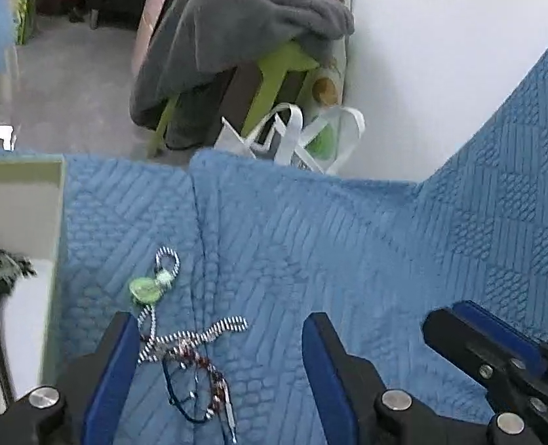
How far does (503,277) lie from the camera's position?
1.494ft

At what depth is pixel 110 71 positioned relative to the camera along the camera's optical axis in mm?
1214

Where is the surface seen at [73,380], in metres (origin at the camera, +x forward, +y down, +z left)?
(0.079, 0.037, 0.045)

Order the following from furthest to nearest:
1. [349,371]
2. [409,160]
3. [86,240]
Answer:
[409,160] → [86,240] → [349,371]

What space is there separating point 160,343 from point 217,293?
6.9 centimetres

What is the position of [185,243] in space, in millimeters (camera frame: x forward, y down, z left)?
(345, 18, 76)

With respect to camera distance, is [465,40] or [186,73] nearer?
[465,40]

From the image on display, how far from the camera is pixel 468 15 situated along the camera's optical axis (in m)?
0.621

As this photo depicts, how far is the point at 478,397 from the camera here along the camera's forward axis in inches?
14.98

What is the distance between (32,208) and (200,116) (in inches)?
32.43

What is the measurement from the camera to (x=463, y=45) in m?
0.639

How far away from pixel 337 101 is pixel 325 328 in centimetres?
91.1

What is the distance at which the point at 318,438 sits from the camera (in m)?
0.279

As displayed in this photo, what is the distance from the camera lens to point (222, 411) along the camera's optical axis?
263mm

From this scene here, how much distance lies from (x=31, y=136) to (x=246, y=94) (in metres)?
0.580

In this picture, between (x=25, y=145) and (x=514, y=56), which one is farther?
(x=25, y=145)

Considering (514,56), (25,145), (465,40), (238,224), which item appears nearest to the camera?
(238,224)

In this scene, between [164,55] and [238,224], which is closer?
[238,224]

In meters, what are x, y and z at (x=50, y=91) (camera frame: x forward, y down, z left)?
(1.045, -0.404, 0.668)

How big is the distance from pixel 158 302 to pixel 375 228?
0.294 meters

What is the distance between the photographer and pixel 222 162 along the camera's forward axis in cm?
43.9

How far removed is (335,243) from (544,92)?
0.352m

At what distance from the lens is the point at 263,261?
1.211 feet
